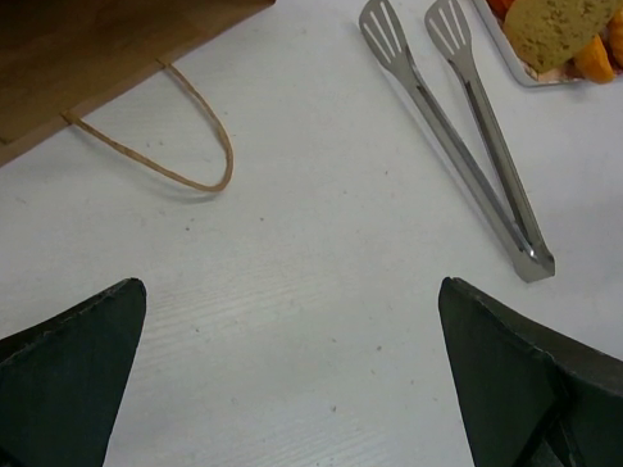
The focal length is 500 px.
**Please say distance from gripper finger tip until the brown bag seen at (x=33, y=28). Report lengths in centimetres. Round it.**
26 cm

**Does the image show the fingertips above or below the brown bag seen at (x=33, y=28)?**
below

